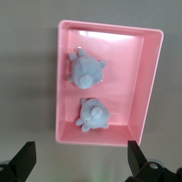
Operator: On which side, left or right, of the fingers is the pink bin located at (139, 82)?
Robot: right
Operator: If we only count the gripper's forward direction, how far is the pink bin located at (139, 82) from the fingertips in inches? Number only.
Robot: 12.2
Operator: Which vertical way does the arm shift, in its camera's picture, to aim straight at the pink bin located at (139, 82)?
Robot: up
